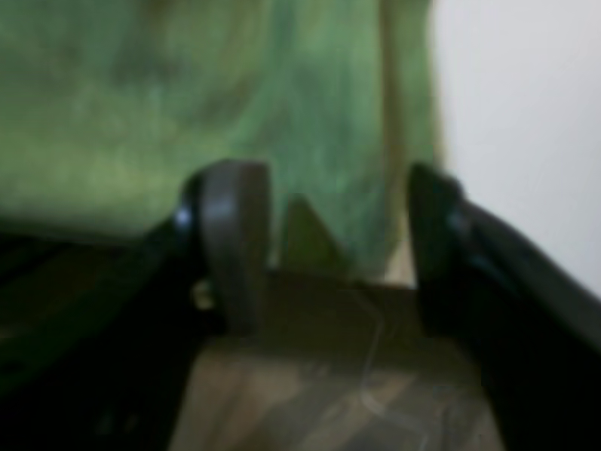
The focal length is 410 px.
Query: If I'm looking through this camera, how far away is the spot at (114, 22)? Answer in a sentence.
Result: The camera's distance to the spot at (114, 22) comes out to 13.1 cm.
Query: What is the depth value of the spot at (580, 21)? Answer in a sentence.
Result: The camera's distance to the spot at (580, 21) comes out to 13.2 cm.
Query: Camera-to-spot at (35, 80) range? Answer in a sentence.
Result: Measured from the camera, the spot at (35, 80) is 13.6 cm away.
